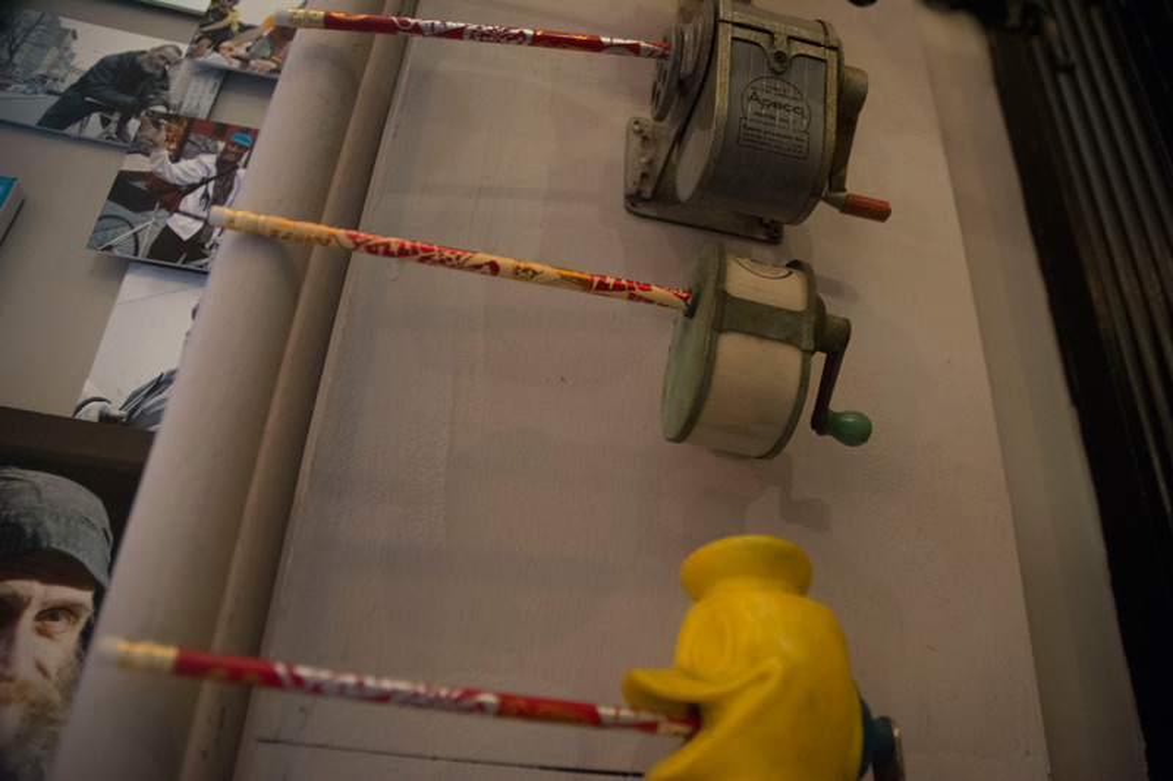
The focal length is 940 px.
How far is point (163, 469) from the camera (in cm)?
29.1
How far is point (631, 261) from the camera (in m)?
0.416
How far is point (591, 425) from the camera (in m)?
0.379
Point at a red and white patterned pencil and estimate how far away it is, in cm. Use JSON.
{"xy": [381, 690], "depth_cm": 24.5}
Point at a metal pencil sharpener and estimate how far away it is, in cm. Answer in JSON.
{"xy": [752, 358], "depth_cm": 33.0}
